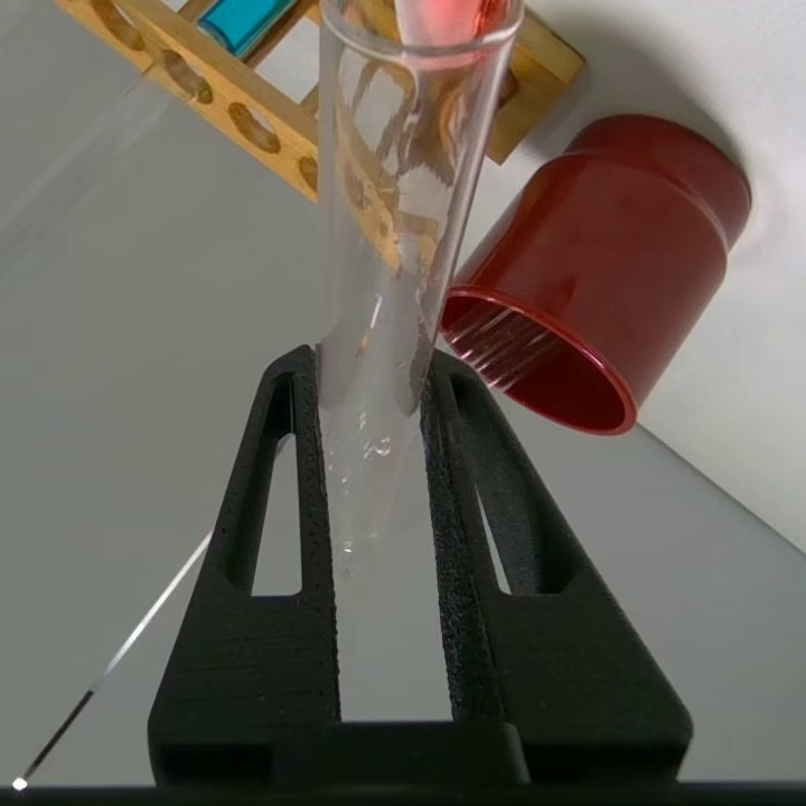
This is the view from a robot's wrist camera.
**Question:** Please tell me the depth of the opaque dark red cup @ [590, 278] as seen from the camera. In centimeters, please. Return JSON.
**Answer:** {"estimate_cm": 22.4}

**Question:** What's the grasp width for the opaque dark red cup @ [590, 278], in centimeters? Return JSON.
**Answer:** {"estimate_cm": 7.3}

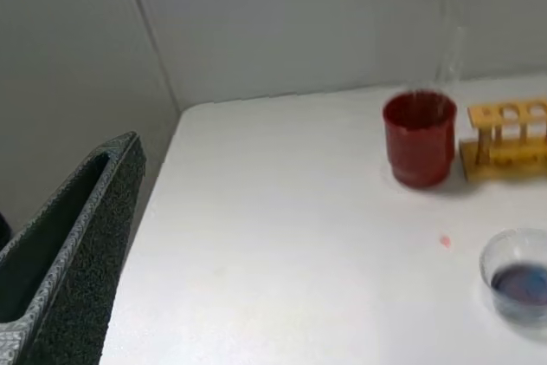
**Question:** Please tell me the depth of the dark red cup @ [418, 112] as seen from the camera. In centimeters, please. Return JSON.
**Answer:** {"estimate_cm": 65.1}

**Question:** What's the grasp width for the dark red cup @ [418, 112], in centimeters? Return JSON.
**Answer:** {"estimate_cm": 7.3}

